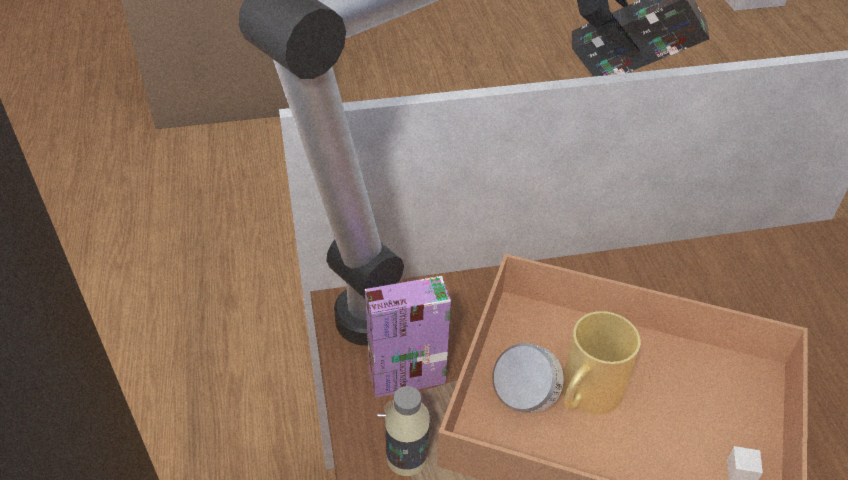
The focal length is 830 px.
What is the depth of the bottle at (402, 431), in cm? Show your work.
Actual size ≈ 4.8 cm
Endpoints: (385, 431), (428, 431)
Size in the image = 428 - 385 = 43 px
Distance from the camera = focal length · actual size / size in the image = 830 · 4.8 / 43 = 92.7 cm
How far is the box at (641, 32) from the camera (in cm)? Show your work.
Actual size ≈ 18.4 cm
Endpoints: (579, 58), (699, 9)
Size in the image = √((699 - 579)² + (58 - 9)²) = 130 px
Distance from the camera = focal length · actual size / size in the image = 830 · 18.4 / 130 = 117.5 cm
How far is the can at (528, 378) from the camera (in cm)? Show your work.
Actual size ≈ 8.9 cm
Endpoints: (492, 378), (563, 378)
Size in the image = 563 - 492 = 71 px
Distance from the camera = focal length · actual size / size in the image = 830 · 8.9 / 71 = 104.0 cm
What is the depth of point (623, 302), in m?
1.12
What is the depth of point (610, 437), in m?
1.02
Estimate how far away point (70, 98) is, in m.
2.78
